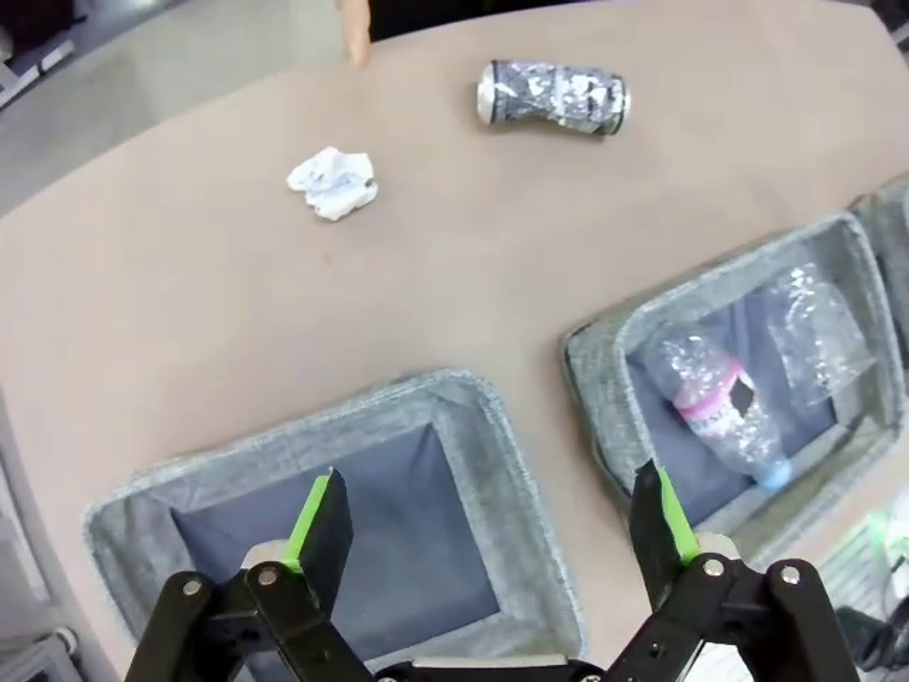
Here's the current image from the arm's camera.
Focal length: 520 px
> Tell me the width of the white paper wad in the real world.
Roughly 0.056 m
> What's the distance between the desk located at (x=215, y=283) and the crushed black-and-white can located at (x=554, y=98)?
Roughly 0.286 m
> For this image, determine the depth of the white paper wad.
Roughly 0.357 m
